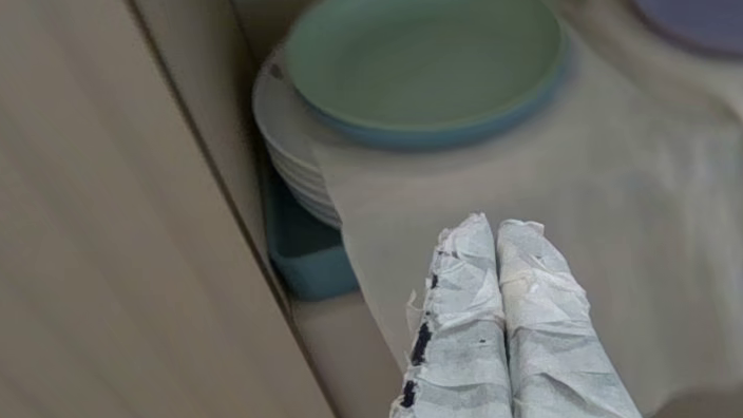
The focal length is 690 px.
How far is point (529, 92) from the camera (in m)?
0.45
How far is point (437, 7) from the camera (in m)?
0.54
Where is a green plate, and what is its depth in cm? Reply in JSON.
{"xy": [429, 48], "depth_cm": 51.5}
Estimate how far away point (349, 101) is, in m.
0.47
